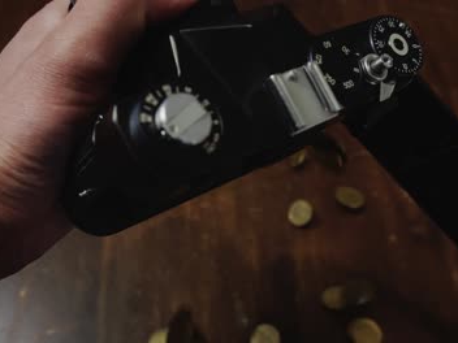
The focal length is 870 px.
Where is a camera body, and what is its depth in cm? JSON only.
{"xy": [221, 109], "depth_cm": 29.9}
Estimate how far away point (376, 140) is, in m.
0.401
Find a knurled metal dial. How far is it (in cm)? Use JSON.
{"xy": [181, 117], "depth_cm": 28.1}
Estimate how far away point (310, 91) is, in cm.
31.9
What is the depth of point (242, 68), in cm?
31.7
